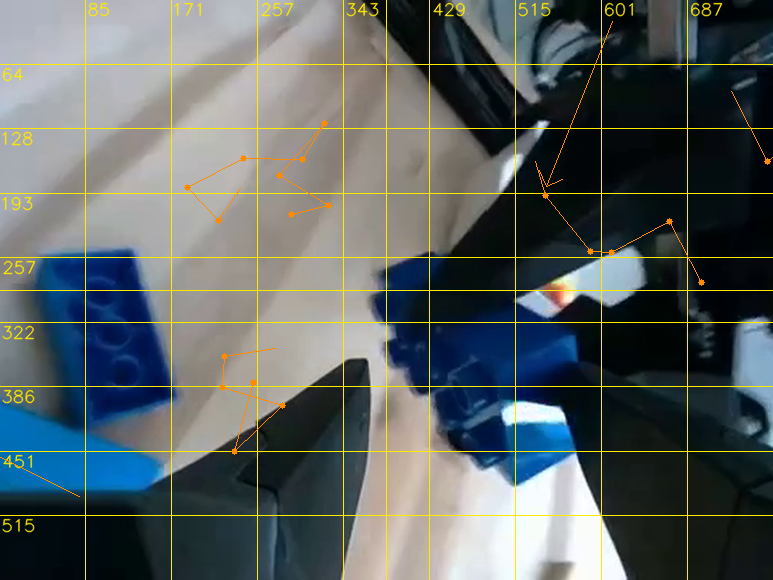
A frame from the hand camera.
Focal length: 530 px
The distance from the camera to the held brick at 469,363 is one hundred ten millimetres.
